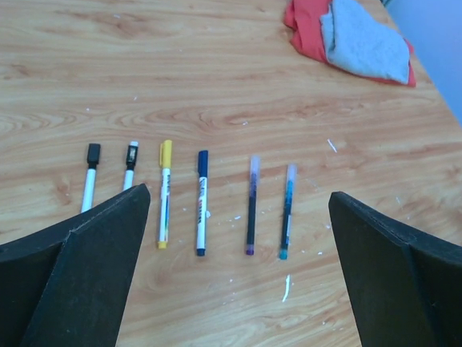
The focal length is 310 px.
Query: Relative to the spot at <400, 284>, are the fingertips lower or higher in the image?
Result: higher
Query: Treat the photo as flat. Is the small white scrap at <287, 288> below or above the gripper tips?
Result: below
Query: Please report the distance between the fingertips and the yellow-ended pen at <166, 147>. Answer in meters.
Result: approx 0.281 m
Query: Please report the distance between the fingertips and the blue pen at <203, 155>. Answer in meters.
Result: approx 0.280 m
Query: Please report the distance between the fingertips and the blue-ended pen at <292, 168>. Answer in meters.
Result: approx 0.337 m
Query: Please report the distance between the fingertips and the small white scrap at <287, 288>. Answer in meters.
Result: approx 0.287 m
